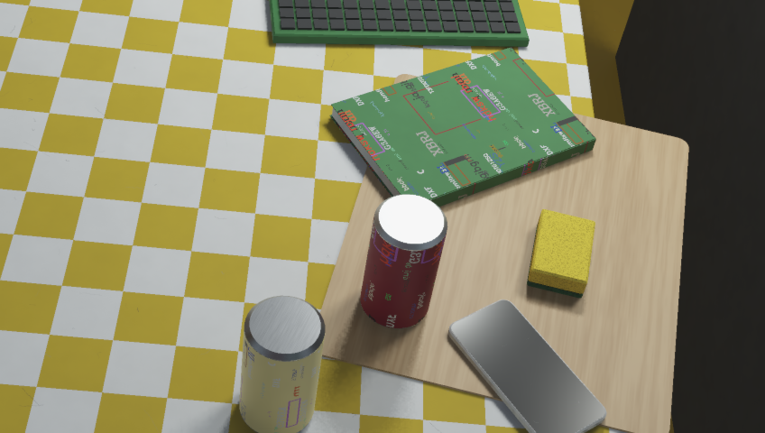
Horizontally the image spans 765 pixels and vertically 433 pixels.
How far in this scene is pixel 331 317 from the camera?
1.18 m

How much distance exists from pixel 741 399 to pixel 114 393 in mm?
1018

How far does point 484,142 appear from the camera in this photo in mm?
1334

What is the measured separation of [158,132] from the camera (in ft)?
4.31

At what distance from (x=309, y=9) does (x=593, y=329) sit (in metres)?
0.52

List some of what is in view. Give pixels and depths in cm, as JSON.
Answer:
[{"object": "can", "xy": [402, 261], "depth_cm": 109.8}, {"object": "phone", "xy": [526, 371], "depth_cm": 115.0}]

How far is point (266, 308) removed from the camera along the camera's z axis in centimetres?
102.4

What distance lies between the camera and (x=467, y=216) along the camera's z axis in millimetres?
1282

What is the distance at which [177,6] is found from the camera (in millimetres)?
1454

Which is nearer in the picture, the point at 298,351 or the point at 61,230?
the point at 298,351

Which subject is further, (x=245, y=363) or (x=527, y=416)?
(x=527, y=416)

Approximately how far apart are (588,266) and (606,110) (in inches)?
55.40

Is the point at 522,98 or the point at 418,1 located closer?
the point at 522,98

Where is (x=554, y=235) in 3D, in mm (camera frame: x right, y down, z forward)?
(171, 19, 1244)

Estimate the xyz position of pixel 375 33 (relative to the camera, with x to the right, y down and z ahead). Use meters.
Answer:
(-0.008, -0.210, 1.442)

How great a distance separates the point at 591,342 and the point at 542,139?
0.26m

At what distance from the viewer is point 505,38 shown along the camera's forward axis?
1466 millimetres

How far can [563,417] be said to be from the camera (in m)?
1.12
